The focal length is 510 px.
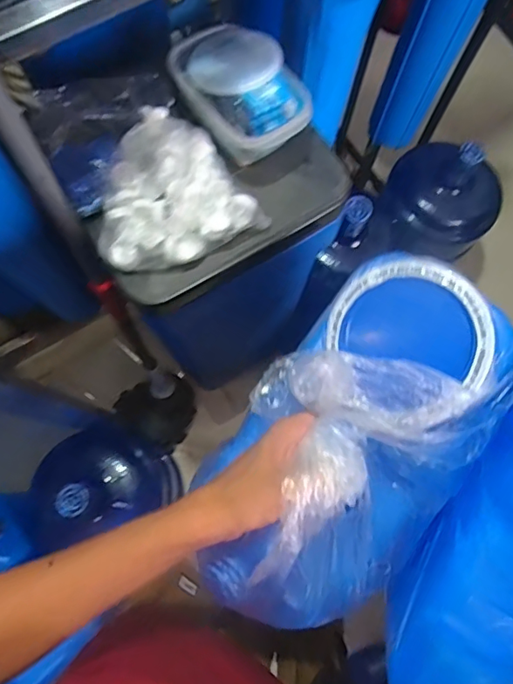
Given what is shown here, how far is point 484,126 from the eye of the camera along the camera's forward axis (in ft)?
5.507

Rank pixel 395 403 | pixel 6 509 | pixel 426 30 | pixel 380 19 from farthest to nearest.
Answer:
1. pixel 380 19
2. pixel 6 509
3. pixel 426 30
4. pixel 395 403

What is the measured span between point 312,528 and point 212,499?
0.074 m

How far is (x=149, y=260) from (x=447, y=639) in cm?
47.8

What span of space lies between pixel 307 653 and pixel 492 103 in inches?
66.80

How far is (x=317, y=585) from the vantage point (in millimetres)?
396

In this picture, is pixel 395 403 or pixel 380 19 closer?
pixel 395 403

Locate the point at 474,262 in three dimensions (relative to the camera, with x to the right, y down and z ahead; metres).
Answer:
(0.634, -0.232, 1.476)

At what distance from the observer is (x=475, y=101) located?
5.405ft

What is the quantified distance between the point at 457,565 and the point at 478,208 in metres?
0.921

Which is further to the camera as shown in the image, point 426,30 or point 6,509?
point 6,509

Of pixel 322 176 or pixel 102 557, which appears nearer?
pixel 102 557

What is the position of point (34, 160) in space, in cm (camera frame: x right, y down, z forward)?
(-21.8, -17.8, 49.7)

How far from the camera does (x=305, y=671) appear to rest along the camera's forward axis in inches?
21.88

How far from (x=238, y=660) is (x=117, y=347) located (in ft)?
3.262

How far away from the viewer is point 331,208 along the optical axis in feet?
2.146

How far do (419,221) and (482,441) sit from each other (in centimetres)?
86.3

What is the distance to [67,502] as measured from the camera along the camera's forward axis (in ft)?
2.700

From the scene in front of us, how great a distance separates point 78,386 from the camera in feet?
4.522

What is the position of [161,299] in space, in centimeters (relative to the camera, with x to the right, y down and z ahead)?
(-11.5, -5.2, 61.8)

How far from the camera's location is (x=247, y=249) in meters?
0.634

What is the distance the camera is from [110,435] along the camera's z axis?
0.986 metres

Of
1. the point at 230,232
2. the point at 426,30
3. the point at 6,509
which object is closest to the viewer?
the point at 230,232
